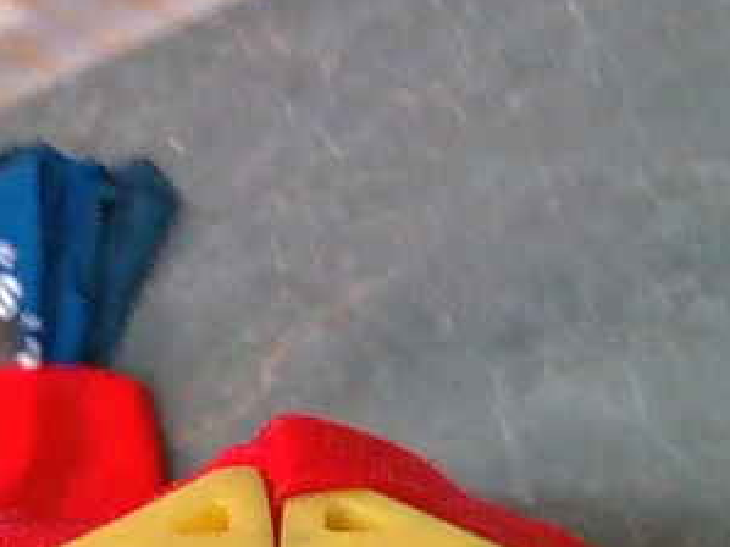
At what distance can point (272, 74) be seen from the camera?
25.36 inches

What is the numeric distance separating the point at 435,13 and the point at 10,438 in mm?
380

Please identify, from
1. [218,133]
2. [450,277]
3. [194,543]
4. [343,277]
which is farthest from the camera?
[218,133]

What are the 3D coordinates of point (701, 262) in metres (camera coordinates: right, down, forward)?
(0.158, -0.006, 0.466)

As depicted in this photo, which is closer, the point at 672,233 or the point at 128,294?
the point at 672,233

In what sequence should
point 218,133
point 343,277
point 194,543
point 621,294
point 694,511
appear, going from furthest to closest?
1. point 218,133
2. point 343,277
3. point 621,294
4. point 694,511
5. point 194,543

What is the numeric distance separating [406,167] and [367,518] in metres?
0.49

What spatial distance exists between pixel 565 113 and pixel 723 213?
10.0 cm

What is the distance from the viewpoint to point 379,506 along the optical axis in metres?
0.09

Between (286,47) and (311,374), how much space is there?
0.23m

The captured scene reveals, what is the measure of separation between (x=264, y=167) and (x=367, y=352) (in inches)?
5.96

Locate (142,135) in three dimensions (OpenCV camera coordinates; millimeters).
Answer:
(-168, -104, 703)

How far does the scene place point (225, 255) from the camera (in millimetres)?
632

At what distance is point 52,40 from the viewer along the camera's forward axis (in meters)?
0.76

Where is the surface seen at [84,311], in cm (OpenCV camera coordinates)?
(-19.1, 2.6, 64.2)

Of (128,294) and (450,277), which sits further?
(128,294)

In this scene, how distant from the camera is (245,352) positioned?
606mm

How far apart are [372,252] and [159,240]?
17.3 centimetres

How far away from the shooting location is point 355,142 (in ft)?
1.95

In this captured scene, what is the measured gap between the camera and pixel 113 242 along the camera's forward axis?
0.66m

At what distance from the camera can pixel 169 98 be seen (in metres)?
0.70

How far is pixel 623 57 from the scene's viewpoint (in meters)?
0.51

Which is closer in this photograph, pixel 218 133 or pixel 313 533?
pixel 313 533
